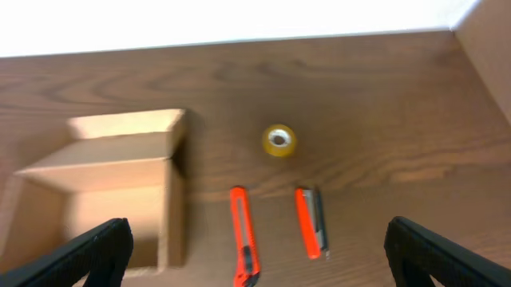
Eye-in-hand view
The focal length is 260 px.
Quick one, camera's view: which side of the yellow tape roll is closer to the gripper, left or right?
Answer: Left.
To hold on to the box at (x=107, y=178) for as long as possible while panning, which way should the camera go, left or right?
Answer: Left.
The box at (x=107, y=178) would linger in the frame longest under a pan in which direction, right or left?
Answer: Left.
